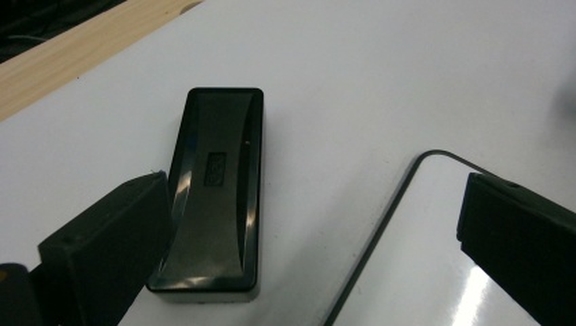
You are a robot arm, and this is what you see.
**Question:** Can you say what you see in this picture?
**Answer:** I see a black oblong plastic object lying on a white surface, next to part of a white panel with a dark edge.

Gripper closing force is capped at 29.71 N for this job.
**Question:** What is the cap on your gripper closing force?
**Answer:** 29.71 N

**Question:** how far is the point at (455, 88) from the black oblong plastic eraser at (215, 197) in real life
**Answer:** Approx. 21.1 centimetres

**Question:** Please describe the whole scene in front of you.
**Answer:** A black oblong plastic object with a smooth, shiny top rests on a white surface, and a glossy white panel with rounded corners and a dark border lies to its right. Dark gripper fingers come in from the left and right edges. A strip of light wood shows in the upper left corner.

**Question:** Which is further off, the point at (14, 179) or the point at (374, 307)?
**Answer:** The point at (14, 179)

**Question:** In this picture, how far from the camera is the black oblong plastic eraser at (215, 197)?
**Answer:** Approx. 15.2 centimetres

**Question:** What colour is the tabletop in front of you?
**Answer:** The tabletop is white.

